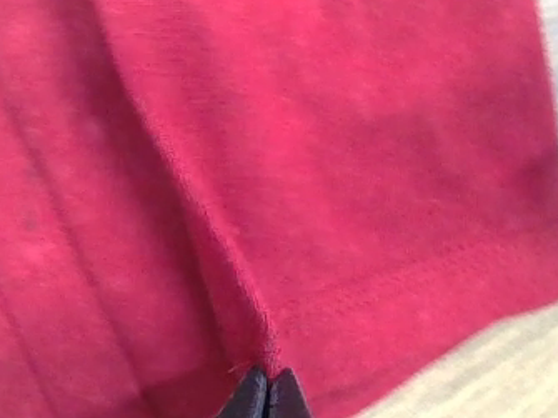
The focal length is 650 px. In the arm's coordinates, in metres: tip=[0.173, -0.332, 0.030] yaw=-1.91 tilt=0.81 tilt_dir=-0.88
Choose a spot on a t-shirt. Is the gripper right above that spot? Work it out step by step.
T-shirt: pixel (179, 145)
Where the gripper would land: (249, 371)
Gap right in the picture ≈ -0.015 m
Gap up in the picture ≈ 0.053 m
Picture right, in the arm's axes = (cos(yaw), sin(yaw)) = (cos(-1.91), sin(-1.91)) = (-0.333, -0.943)
Picture up, in the arm's axes = (-sin(yaw), cos(yaw)) = (0.943, -0.333)
Move = gap right · picture right + gap up · picture up = -0.015 · (-0.333, -0.943) + 0.053 · (0.943, -0.333) = (0.055, -0.004) m
New position = tip + move = (0.173, -0.332) + (0.055, -0.004) = (0.228, -0.336) m
Length of the move = √(0.055² + (-0.004)²) = 0.055 m
Lined up (within 0.02 m)? 0.055 ≥ 0.02, so no
